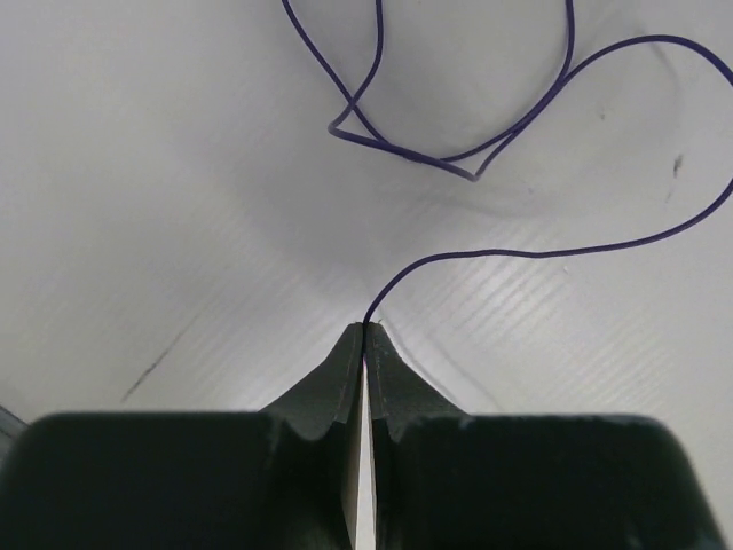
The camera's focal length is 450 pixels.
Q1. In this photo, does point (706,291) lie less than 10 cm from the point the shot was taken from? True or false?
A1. false

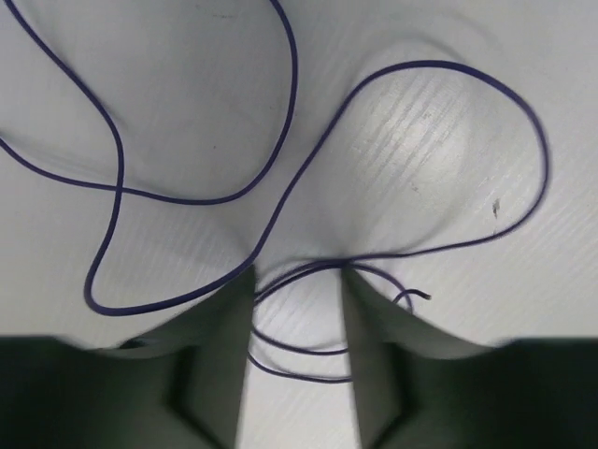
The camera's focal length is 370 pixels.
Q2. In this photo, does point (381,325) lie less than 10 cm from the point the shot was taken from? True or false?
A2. true

